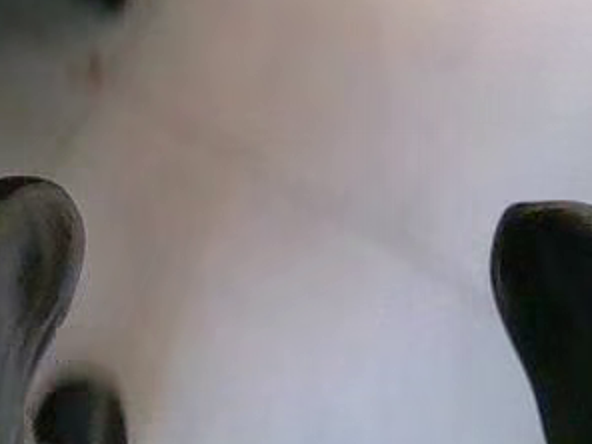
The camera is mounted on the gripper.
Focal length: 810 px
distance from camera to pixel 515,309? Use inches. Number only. 4.1
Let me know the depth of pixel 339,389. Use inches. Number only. 25.3
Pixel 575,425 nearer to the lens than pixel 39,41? yes
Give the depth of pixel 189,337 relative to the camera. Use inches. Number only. 24.6
